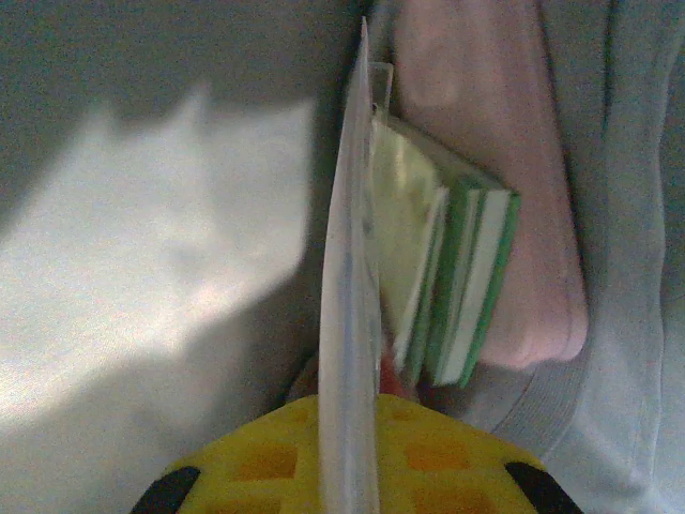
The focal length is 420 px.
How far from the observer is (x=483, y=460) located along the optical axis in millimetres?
63

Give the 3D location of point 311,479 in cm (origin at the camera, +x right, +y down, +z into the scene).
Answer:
(-0.5, 3.2, 5.9)

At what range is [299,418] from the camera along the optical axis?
78 mm

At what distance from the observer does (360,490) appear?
0.199ft

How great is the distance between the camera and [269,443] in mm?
71

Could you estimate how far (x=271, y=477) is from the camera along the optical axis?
0.069 metres

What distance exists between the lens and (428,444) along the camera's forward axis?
71 mm

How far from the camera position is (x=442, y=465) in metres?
0.070

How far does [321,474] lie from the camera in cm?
6.0

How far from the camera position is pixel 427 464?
0.070m

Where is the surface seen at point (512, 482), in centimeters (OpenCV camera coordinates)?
(2.3, 3.1, 5.7)

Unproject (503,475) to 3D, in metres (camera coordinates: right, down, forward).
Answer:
(0.022, 0.031, 0.059)
